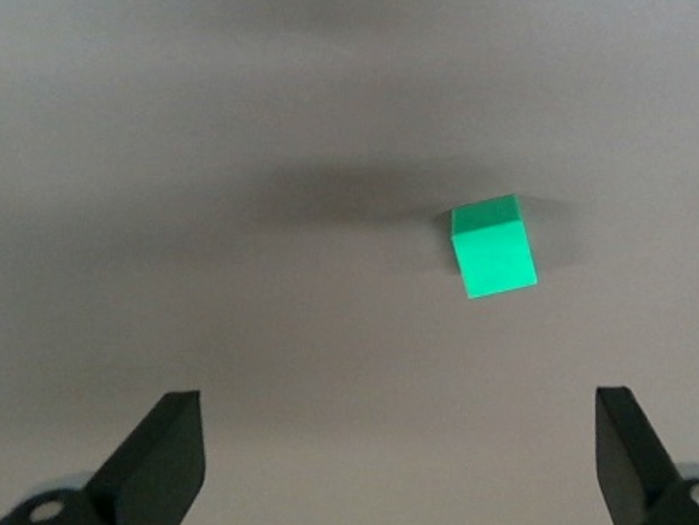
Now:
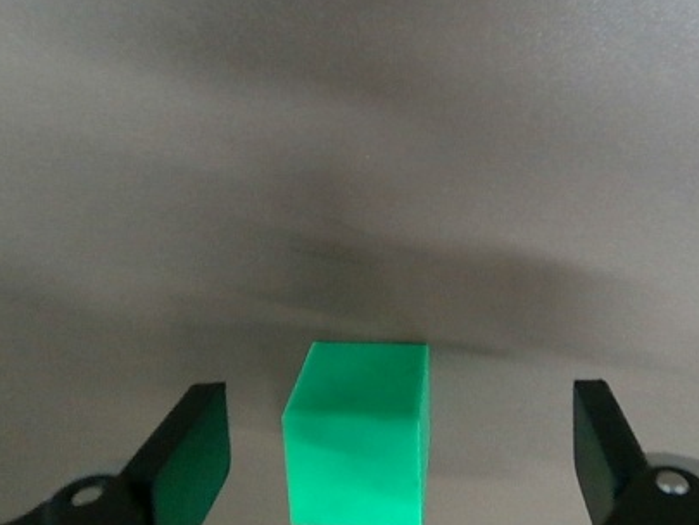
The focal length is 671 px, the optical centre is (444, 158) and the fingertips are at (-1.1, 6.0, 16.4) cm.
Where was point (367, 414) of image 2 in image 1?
[494, 225]
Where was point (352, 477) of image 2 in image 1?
[496, 261]
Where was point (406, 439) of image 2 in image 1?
[518, 233]
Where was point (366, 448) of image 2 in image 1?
[499, 243]
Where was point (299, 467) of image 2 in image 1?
[467, 260]
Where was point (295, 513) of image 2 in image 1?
[470, 289]
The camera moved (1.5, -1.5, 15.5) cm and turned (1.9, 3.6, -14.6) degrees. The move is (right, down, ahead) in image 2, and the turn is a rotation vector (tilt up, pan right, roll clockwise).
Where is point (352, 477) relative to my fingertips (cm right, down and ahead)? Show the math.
Same point in image 1: (496, 261)
Lens distortion: small
With the camera's turn undone = (496, 261) rotated by (-1.9, -3.6, 14.6) degrees = (424, 288)
Parallax in y = 288 - 477 = -189 px
Pixels from centre = 288 - 158 = 130 px
Depth = (focal length * move down - pixels from centre * move ahead) / parallax = (671 * (-1.5) - 130 * 15.5) / (-189) = (-1006.5 - 2015) / (-189) = -3021.5 / (-189) = 16.0 cm
Right of the camera = (x - centre x) * depth / focal length = (352 - 444) * 16.0 / 671 = -2.2 cm
Down from the camera = (y - centre y) * depth / focal length = (477 - 158) * 16.0 / 671 = 7.6 cm
From the fingertips = (right, down, depth) - fingertips = (-2.2, 7.6, 16.0) - (-1.1, 6.0, 16.4) = (-1.1, 1.6, -0.4) cm
Between the fingers? maybe
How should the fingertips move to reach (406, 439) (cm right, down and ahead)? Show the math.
Same point in image 1: (518, 233)
Lens distortion: small
With the camera's turn undone = (518, 233) rotated by (-1.9, -3.6, 14.6) degrees = (452, 266)
Parallax in y = 266 - 439 = -173 px
Pixels from centre = 266 - 158 = 108 px
Depth = (focal length * move down - pixels from centre * move ahead) / parallax = (671 * (-1.5) - 108 * 15.5) / (-173) = (-1006.5 - 1674) / (-173) = -2680.5 / (-173) = 15.5 cm
Right of the camera = (x - centre x) * depth / focal length = (406 - 444) * 15.5 / 671 = -0.9 cm
Down from the camera = (y - centre y) * depth / focal length = (439 - 158) * 15.5 / 671 = 6.5 cm
From the fingertips = (right, down, depth) - fingertips = (-0.9, 6.5, 15.5) - (-1.1, 6.0, 16.4) = (0.2, 0.5, -0.9) cm
Between the fingers? yes
